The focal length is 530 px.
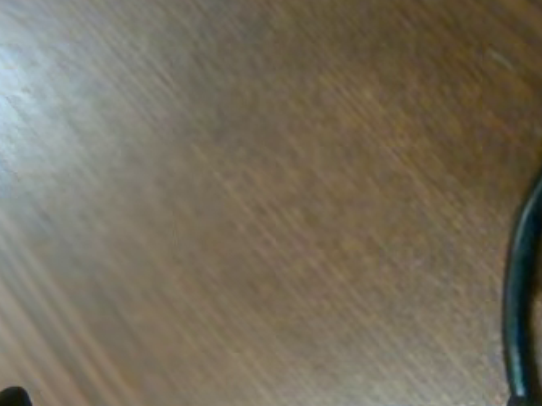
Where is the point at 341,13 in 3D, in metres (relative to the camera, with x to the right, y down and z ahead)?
(0.018, -0.047, 0.133)

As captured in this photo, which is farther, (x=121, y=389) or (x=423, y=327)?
(x=121, y=389)

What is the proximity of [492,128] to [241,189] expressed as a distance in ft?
0.21

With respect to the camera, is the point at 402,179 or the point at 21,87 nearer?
the point at 402,179

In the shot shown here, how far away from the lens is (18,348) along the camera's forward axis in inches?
7.04

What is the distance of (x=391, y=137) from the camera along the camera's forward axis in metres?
0.13

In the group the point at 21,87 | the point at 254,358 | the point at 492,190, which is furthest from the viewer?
the point at 21,87

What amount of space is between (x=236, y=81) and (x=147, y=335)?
81 mm

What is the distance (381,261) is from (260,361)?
0.148 feet

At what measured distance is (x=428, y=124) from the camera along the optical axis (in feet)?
0.42

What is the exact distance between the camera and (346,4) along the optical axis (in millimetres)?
133

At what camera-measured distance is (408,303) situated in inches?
5.15

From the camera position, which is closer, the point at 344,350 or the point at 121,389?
the point at 344,350

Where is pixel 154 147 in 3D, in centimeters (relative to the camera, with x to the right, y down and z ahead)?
(-3.4, -1.6, 15.5)

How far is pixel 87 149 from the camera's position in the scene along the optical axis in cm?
16.3

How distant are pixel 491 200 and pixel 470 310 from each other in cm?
2.7

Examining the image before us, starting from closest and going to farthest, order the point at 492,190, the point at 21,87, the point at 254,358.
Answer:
the point at 492,190
the point at 254,358
the point at 21,87

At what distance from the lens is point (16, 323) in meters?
0.18

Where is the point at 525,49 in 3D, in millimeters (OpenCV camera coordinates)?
(57, -35, 119)

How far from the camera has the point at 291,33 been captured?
13.8cm

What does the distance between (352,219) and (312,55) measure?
0.04 metres

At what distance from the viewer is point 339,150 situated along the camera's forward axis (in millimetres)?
135

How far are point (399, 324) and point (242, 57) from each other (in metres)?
0.08
